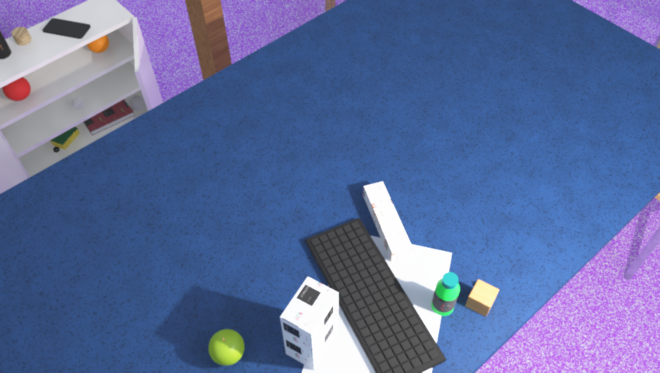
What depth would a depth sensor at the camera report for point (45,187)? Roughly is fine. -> 1.5 metres.
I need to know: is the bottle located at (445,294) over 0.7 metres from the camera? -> Yes.
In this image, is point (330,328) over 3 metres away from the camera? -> No.
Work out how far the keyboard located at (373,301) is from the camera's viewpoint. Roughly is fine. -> 1.3 metres.
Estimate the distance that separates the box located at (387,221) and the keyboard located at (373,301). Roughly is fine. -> 0.2 metres.
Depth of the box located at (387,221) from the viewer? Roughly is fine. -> 1.3 metres.
